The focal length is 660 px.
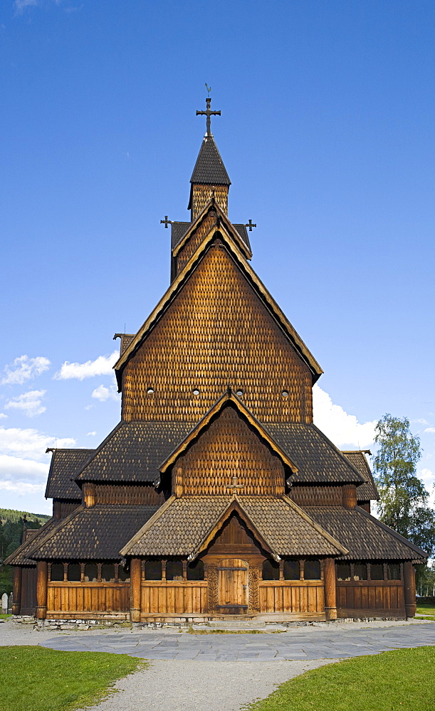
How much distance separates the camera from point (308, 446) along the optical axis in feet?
83.1

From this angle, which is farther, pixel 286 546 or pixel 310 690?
pixel 286 546

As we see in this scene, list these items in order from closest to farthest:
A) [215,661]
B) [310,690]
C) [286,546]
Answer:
[310,690] → [215,661] → [286,546]

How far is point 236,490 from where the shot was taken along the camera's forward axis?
22.0 meters

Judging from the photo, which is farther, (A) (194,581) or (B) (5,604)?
(B) (5,604)

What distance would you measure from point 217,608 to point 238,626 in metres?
1.28

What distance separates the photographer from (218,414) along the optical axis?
22375 millimetres

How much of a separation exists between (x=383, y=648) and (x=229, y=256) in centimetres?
1729

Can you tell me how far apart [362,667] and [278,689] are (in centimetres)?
243

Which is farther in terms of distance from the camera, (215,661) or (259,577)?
(259,577)

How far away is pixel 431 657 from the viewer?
44.7 ft

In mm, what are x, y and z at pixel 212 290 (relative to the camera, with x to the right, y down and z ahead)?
(-211, -2756, 27750)

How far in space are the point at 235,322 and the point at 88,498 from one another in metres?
9.34

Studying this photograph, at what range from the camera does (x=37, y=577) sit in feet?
73.9

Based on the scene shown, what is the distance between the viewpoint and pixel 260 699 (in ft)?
33.3

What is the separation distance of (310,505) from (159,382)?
7.60 meters

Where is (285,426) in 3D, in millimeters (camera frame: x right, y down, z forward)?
(2699, 2855, 26172)

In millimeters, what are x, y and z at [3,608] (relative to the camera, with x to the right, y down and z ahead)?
(-9496, 11252, 29156)

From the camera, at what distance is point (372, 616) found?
73.0 ft

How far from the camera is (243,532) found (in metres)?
20.8

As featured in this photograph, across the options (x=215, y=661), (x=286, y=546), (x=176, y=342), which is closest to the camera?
(x=215, y=661)

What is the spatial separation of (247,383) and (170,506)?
279 inches

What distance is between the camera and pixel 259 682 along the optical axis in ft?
37.6
